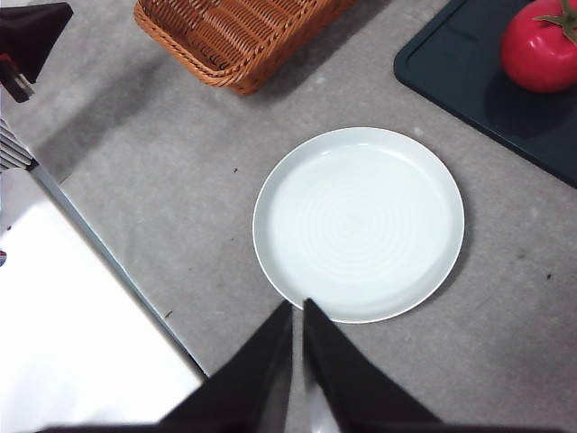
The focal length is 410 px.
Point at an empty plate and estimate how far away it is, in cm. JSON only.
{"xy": [360, 223], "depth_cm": 37.2}
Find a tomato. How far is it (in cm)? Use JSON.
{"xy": [542, 50], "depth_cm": 33.2}
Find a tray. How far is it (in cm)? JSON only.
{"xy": [469, 81], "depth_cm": 40.0}
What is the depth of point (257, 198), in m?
0.410
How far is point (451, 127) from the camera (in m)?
0.390
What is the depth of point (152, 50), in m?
0.526
